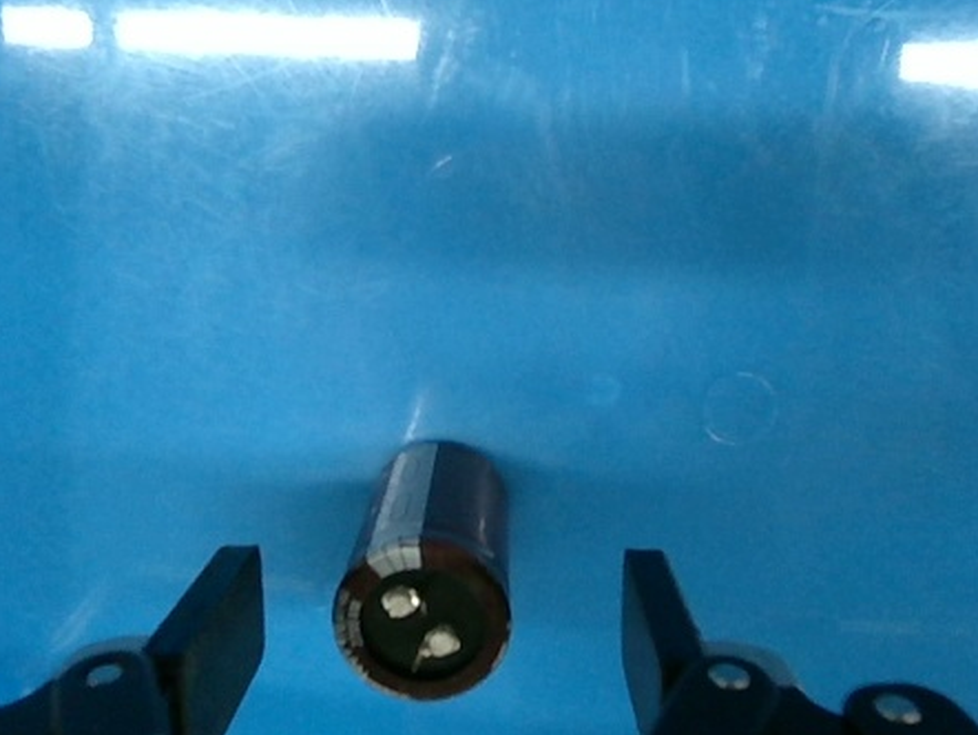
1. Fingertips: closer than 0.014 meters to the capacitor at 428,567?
No.
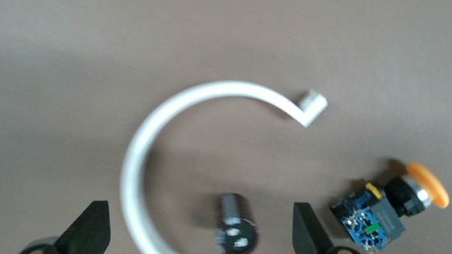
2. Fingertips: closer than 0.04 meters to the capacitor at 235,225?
No.
